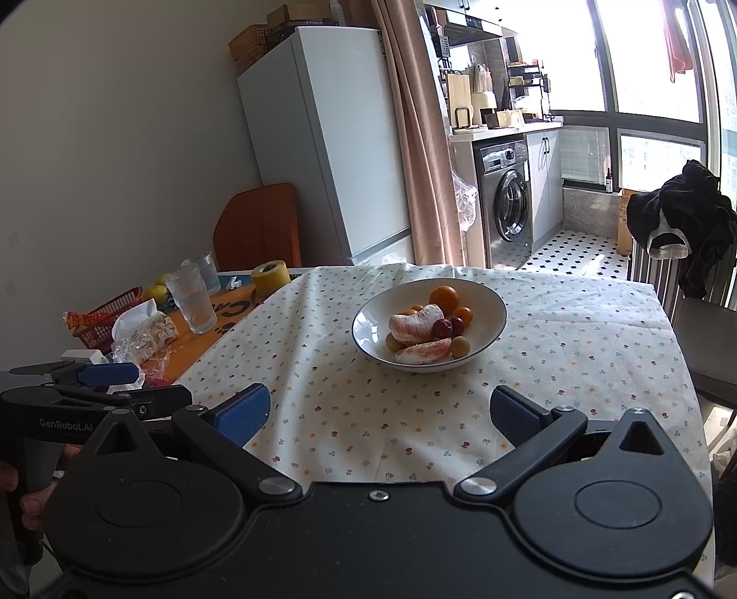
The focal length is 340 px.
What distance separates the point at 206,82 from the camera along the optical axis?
1.12 meters

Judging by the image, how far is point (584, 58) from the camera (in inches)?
70.01

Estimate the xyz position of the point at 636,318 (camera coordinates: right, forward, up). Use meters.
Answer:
(0.378, 0.398, -0.020)

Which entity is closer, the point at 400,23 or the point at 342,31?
the point at 342,31

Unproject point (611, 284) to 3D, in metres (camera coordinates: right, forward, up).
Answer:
(0.399, 0.491, 0.035)

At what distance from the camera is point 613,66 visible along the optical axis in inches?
63.58

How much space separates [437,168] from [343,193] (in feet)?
1.47

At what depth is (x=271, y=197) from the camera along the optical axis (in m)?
1.27

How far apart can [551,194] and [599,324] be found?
91.20 inches

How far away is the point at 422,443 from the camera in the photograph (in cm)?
32.0

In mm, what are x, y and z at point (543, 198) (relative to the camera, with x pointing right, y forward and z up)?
(1197, 2202, 764)

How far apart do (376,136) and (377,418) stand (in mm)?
1107

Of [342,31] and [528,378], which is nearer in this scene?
[528,378]

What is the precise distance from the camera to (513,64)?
214.9 centimetres

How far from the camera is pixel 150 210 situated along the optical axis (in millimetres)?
1134

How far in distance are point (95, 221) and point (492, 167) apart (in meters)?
1.90

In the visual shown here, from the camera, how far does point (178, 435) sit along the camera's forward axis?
7.3 centimetres

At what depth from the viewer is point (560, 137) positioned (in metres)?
2.28

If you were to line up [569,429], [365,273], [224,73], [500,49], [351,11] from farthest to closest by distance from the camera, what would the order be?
1. [500,49]
2. [224,73]
3. [351,11]
4. [365,273]
5. [569,429]

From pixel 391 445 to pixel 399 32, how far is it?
1.42 meters

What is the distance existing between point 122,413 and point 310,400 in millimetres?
346

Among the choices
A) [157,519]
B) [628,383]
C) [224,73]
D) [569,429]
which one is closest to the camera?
[157,519]
